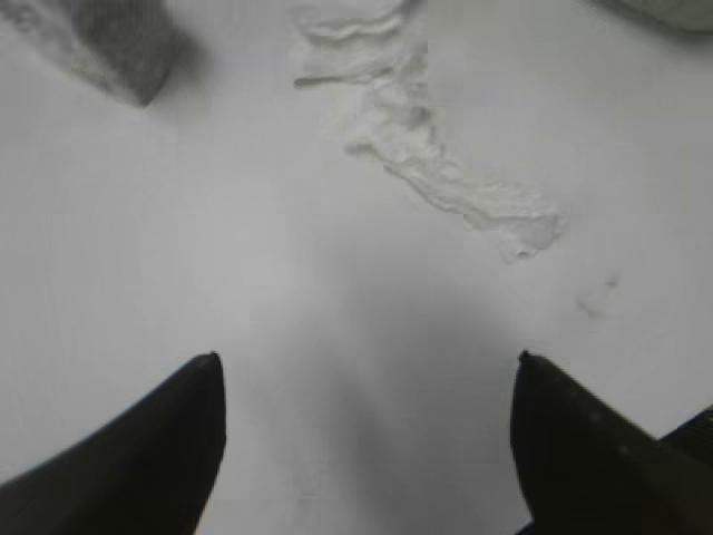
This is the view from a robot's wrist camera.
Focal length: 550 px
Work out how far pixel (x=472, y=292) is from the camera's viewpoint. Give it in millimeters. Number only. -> 268
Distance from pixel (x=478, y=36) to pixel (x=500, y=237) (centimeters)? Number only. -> 10.5
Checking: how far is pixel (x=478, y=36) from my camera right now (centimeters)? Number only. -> 28.5
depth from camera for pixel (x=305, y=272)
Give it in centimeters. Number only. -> 26.5
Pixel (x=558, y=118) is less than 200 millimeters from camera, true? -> No
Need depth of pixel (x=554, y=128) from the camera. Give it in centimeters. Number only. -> 28.1
